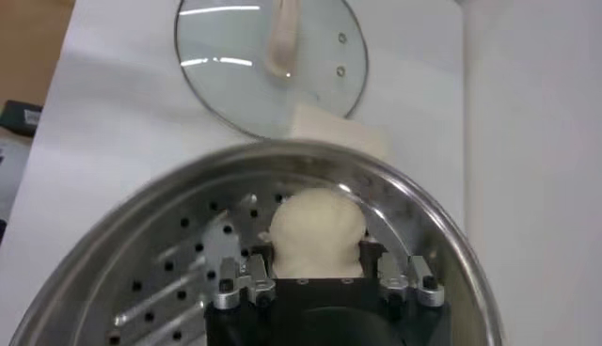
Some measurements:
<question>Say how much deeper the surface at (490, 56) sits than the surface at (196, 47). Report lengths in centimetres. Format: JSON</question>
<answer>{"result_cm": 10}</answer>
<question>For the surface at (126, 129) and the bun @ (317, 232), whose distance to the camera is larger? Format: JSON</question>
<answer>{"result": "surface at (126, 129)"}</answer>
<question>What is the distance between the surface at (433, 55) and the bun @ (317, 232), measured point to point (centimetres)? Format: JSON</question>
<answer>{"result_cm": 39}</answer>
